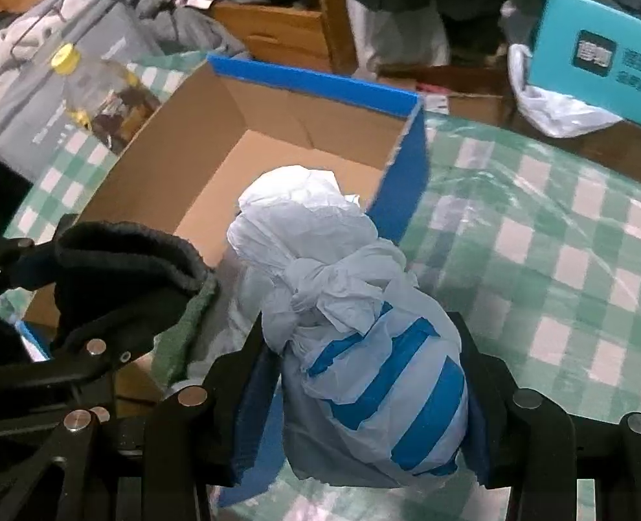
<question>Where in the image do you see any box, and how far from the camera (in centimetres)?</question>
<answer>(272, 127), 40 cm</answer>
